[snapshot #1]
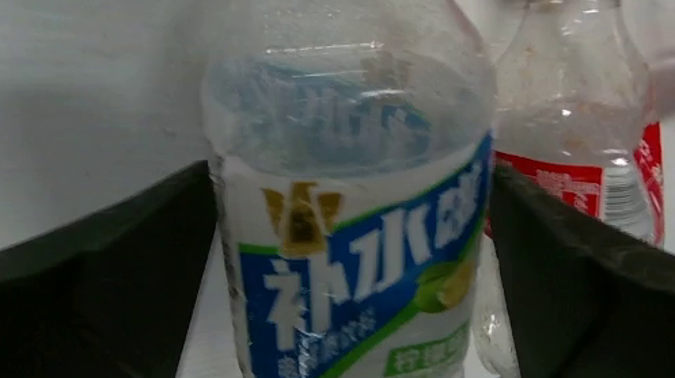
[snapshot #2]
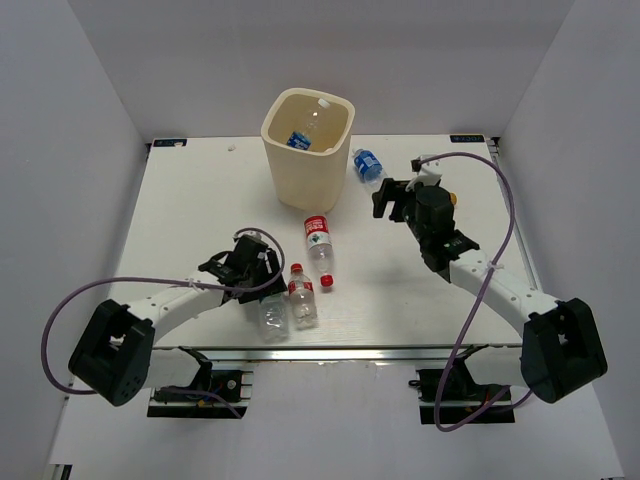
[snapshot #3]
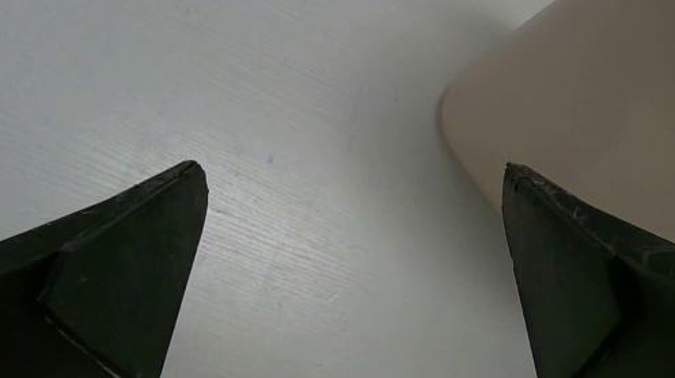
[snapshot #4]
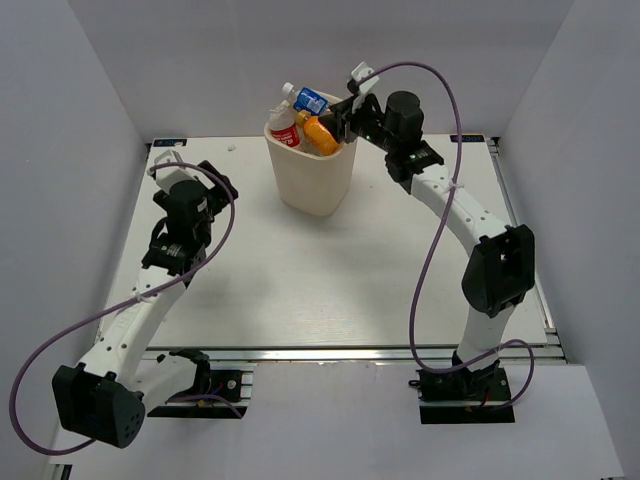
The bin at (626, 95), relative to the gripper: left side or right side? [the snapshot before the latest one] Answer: Right
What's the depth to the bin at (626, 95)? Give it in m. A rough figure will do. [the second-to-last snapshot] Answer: 0.29 m
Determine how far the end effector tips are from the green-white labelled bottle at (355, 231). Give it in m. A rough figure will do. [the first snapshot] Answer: 0.05 m
